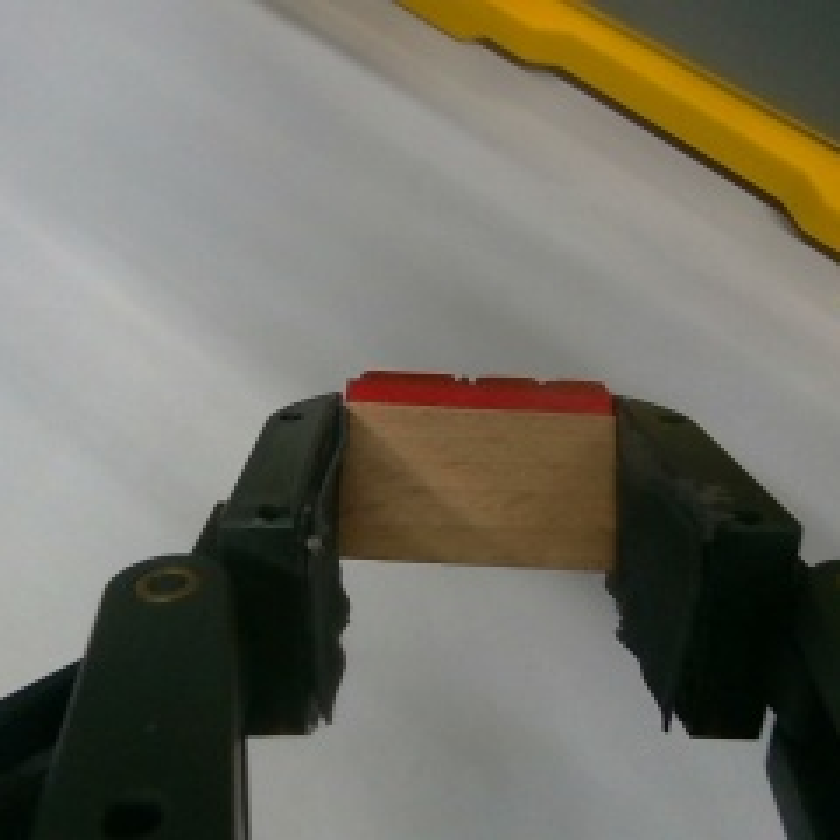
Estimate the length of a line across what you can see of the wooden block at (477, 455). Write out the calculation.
True span ~ 2.1 cm
Edge pixels: (477, 383), (477, 561)
Span in the image = 561 - 383 = 178 px
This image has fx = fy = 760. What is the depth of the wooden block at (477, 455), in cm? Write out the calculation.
Distance from the camera = focal length * true span / span in the image = 760 * 2.1 / 178 = 9.0 cm
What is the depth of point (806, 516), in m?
0.203
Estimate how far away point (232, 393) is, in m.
0.216
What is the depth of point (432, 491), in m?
0.087
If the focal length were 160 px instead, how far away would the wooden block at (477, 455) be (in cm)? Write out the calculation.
Distance from the camera = focal length * true span / span in the image = 160 * 2.1 / 178 = 1.9 cm
